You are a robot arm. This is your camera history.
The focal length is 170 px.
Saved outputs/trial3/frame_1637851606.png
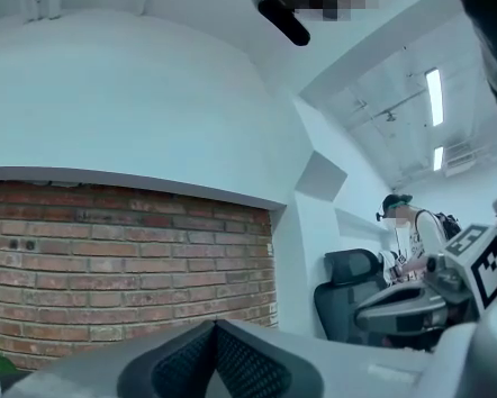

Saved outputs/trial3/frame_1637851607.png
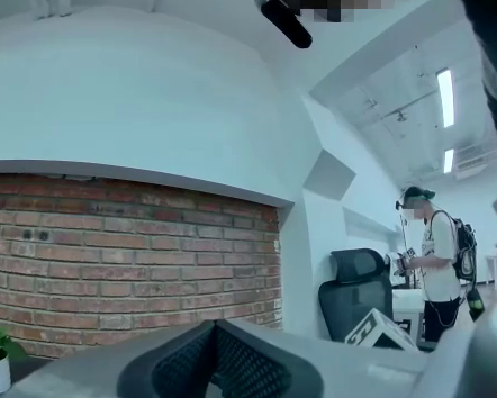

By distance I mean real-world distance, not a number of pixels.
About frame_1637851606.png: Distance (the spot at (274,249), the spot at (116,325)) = 781 mm
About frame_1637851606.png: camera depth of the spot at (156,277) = 485 mm
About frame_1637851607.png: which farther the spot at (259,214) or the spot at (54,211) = The spot at (259,214)
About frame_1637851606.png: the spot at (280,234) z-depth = 861 mm
